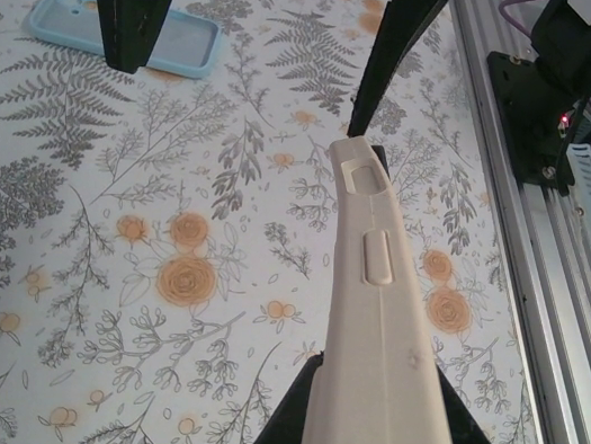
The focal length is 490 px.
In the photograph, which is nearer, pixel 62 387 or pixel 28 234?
pixel 62 387

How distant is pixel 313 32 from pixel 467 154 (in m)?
0.216

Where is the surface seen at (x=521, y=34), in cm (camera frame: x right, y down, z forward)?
(30.9, -25.7, 62.3)

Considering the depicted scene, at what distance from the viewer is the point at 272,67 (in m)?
0.490

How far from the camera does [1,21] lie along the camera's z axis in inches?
17.46

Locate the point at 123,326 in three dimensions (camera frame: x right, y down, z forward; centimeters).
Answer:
(-10.9, 6.7, 33.2)

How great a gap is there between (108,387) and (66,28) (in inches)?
12.49

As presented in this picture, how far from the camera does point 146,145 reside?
1.340ft

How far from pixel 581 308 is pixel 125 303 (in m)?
0.376

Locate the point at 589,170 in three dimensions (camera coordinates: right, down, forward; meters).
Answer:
(0.333, -0.058, 0.510)

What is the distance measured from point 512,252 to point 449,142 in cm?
13.3

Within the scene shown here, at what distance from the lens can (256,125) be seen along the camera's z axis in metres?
0.445

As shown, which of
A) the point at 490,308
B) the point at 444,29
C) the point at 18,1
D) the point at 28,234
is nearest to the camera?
the point at 28,234

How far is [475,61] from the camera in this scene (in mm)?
572

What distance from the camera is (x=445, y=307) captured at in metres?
0.387

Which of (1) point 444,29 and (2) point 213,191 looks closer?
(2) point 213,191

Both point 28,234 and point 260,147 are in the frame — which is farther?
point 260,147

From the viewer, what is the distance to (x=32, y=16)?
442mm

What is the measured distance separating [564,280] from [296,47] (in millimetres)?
354

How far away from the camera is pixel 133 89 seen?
436 millimetres

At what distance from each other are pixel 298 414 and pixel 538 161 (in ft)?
1.634

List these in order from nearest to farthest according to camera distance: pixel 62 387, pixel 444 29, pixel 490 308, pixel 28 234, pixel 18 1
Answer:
pixel 62 387, pixel 28 234, pixel 490 308, pixel 18 1, pixel 444 29

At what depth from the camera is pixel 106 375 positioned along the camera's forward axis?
1.032 ft
